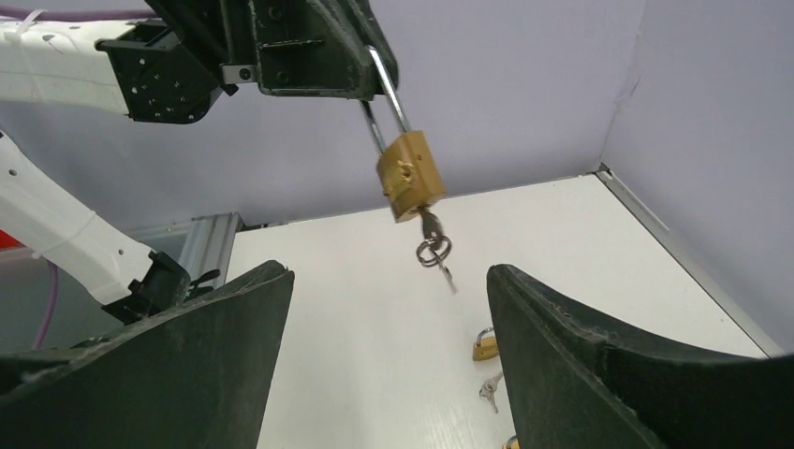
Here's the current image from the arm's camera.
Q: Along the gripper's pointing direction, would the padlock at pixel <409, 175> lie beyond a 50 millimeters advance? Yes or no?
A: No
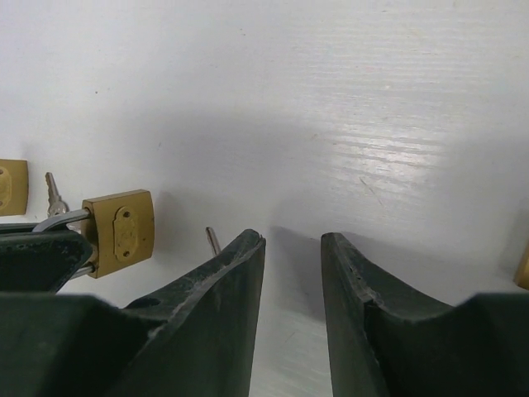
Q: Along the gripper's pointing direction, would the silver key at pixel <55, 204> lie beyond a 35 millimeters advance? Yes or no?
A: Yes
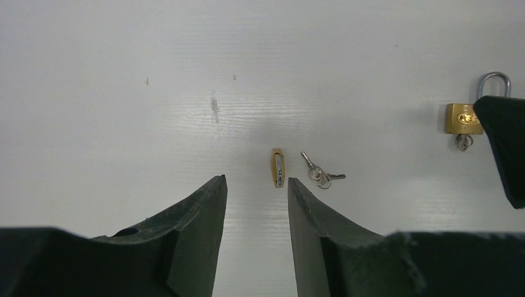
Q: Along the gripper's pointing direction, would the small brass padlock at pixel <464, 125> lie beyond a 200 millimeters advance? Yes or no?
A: No
